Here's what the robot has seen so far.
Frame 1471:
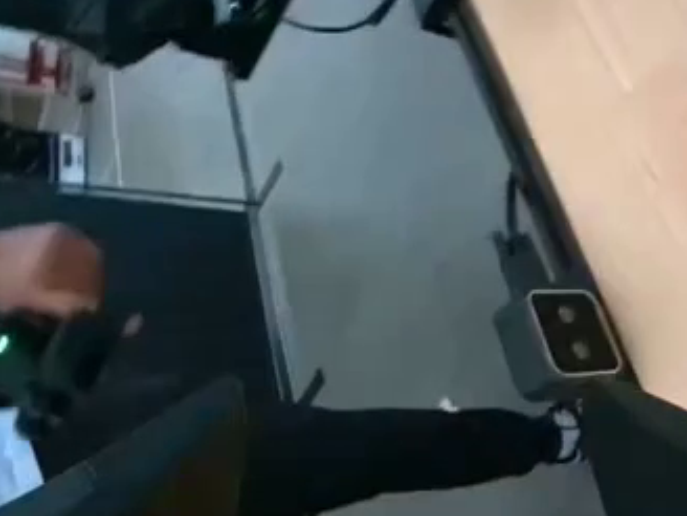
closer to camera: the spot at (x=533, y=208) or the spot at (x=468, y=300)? The spot at (x=533, y=208)
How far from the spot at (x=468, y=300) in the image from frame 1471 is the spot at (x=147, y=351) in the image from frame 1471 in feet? 3.3 feet
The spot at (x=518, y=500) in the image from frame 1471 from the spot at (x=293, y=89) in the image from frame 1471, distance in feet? 5.1 feet
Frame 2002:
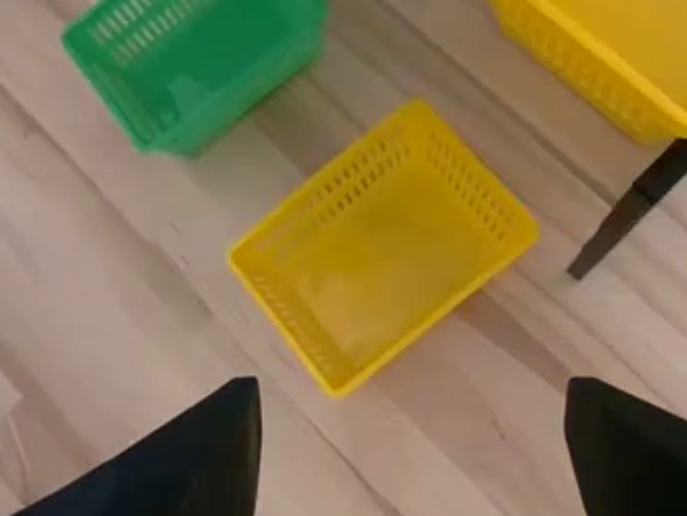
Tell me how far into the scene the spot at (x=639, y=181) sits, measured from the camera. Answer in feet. 0.9 feet
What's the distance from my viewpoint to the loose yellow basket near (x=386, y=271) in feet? 1.5 feet
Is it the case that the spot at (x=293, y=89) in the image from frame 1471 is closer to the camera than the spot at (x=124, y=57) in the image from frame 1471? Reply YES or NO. NO
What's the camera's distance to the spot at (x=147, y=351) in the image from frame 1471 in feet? 6.6 feet
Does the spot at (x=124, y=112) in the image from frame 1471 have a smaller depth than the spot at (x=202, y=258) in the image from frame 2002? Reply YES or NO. NO
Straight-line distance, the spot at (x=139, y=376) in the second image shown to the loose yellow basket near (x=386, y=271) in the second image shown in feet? 0.6 feet
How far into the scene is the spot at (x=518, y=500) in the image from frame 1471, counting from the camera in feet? 4.4 feet
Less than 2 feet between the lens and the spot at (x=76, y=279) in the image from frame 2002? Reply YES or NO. YES
